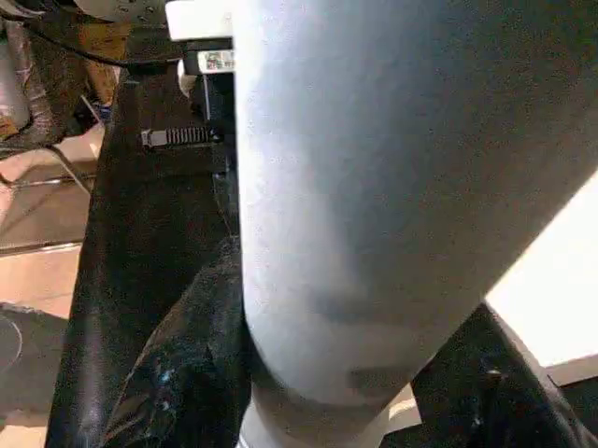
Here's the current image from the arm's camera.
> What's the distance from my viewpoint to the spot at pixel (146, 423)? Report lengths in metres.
0.054
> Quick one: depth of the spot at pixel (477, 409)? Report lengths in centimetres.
6.6
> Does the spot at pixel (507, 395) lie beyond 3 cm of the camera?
yes
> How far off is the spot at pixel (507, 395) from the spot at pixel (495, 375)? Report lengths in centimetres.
0.3
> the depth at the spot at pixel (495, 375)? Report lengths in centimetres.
6.3
